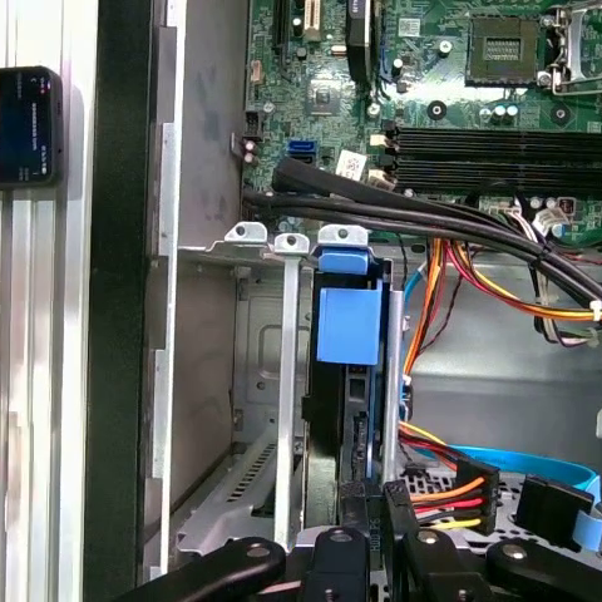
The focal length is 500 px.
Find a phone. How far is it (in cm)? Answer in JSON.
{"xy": [3, 122], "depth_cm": 33.1}
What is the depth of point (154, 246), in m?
0.17
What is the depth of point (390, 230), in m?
0.24
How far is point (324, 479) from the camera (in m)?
0.18
